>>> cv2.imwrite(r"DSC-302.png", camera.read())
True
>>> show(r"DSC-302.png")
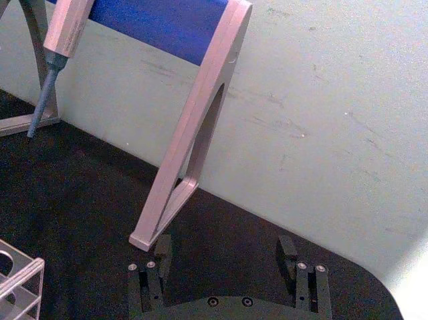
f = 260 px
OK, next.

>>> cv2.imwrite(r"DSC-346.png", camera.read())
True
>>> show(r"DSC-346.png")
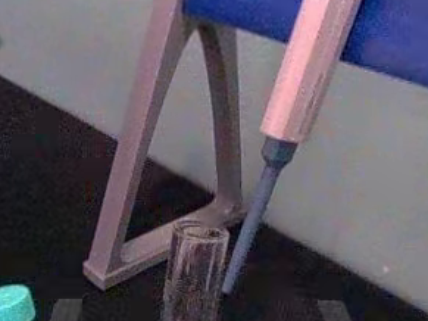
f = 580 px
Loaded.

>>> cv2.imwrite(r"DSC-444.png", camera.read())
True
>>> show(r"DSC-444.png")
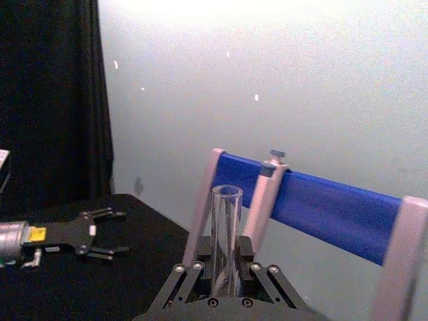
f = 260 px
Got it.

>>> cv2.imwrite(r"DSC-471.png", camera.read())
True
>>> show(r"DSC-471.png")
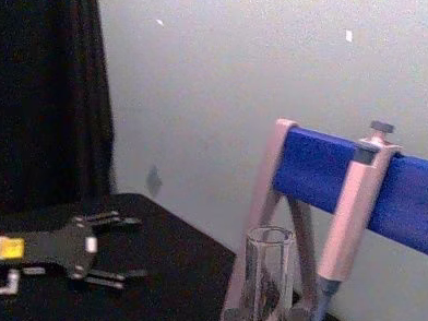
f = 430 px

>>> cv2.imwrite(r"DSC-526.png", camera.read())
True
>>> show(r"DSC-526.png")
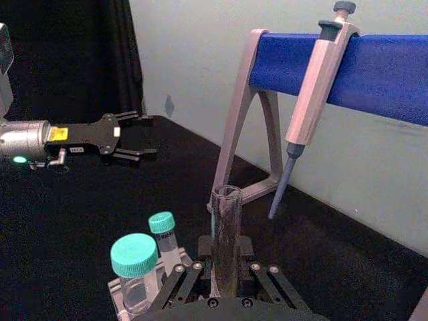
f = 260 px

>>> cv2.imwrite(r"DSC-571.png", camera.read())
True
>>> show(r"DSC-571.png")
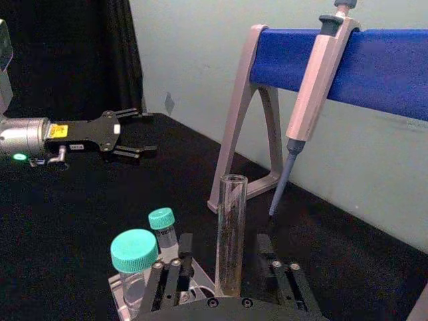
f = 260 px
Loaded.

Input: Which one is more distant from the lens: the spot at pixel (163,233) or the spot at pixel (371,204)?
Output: The spot at pixel (371,204)
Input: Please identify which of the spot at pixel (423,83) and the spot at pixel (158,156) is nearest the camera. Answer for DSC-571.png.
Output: The spot at pixel (423,83)
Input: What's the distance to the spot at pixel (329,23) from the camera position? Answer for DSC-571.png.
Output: Roughly 9.2 inches
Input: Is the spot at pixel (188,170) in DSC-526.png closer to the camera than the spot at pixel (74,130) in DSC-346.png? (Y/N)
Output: Y
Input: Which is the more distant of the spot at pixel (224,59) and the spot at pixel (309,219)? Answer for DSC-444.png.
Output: The spot at pixel (224,59)
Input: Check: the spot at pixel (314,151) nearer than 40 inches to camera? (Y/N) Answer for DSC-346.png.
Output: Y
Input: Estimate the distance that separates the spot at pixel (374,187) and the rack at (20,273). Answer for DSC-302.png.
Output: Roughly 16.4 inches
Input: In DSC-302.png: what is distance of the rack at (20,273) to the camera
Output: Roughly 6.1 inches
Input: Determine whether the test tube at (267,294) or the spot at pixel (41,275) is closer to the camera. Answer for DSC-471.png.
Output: The test tube at (267,294)
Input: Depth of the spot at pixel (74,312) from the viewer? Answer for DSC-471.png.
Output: Roughly 22.7 inches
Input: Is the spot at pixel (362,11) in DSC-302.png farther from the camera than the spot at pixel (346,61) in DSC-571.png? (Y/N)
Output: Y
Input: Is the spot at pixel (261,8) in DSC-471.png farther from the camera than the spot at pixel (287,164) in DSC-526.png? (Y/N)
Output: Y
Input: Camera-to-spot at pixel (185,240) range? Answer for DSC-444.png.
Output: Roughly 26.5 inches
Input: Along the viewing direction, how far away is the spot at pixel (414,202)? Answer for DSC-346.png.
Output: Roughly 17.6 inches
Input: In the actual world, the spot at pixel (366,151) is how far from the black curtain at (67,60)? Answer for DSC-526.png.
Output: Roughly 35.4 inches
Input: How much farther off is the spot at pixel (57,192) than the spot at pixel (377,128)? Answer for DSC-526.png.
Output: Roughly 5.3 inches
